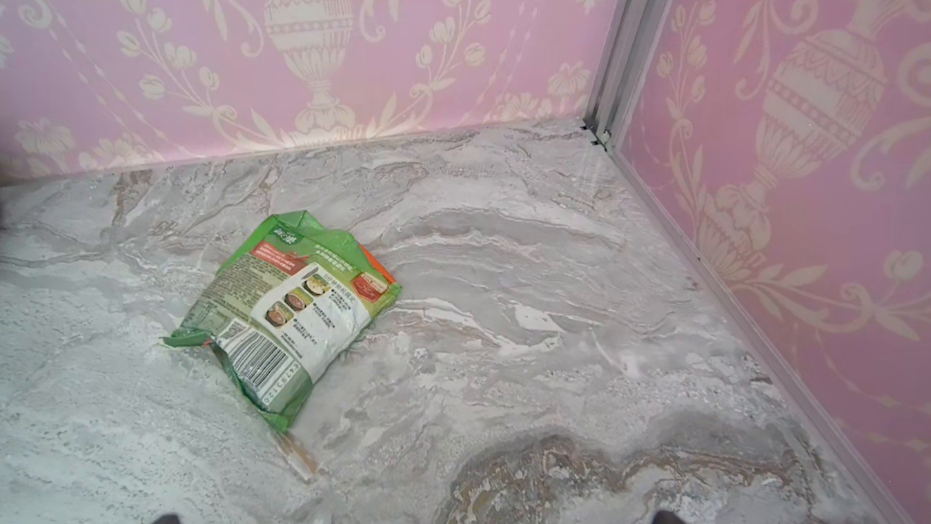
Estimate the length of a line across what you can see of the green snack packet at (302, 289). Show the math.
True size ~ 13.4 cm
Edge pixels: (231, 375), (349, 234)
Size in pixels = sqrt((349 - 231)**2 + (375 - 234)**2) = 184 px
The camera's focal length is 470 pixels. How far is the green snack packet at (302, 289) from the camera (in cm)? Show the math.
Distance = focal length * true size / size in pixels = 470 * 13.4 / 184 = 34.2 cm
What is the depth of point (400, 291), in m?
0.363
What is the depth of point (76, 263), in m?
0.386
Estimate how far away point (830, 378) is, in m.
0.338
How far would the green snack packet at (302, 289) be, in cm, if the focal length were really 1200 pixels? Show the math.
Distance = focal length * true size / size in pixels = 1200 * 13.4 / 184 = 87.4 cm
